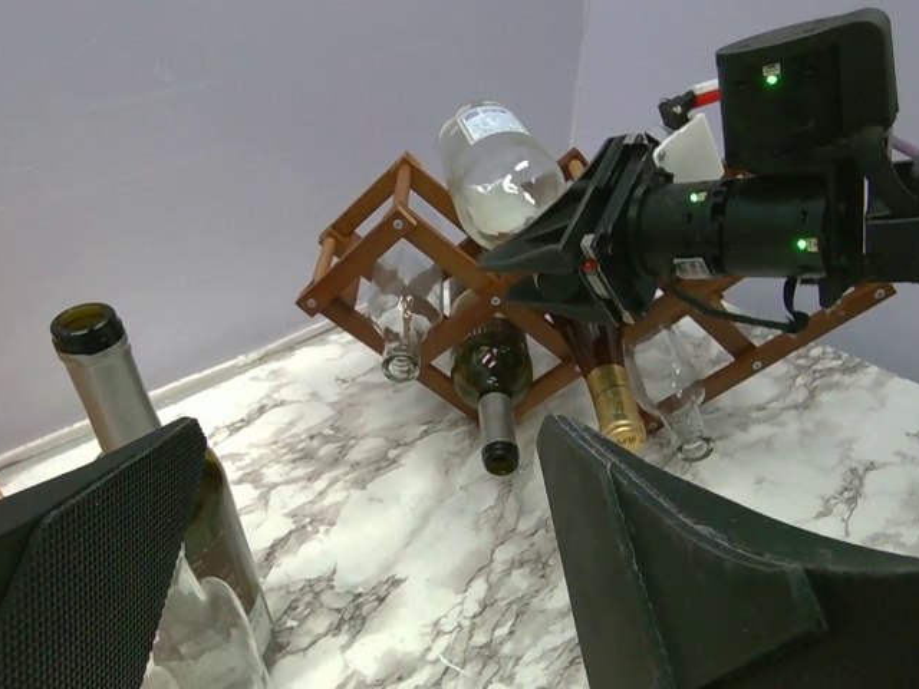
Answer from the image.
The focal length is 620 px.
the gold-foiled bottle near (609,399) is the destination; in depth from the camera, the green bottle near (109,386) goes farther
To come in line with the gripper, the dark bottle near (490,381) has to travel across the image to the left.
Horizontal move in the image needed to bring the dark bottle near (490,381) to the green bottle near (109,386): left.
To reach the green bottle near (109,386), the gold-foiled bottle near (609,399) would have to move horizontally in the image, toward the left.
In distance from the camera, the green bottle near (109,386) compared with the dark bottle near (490,381) is closer.
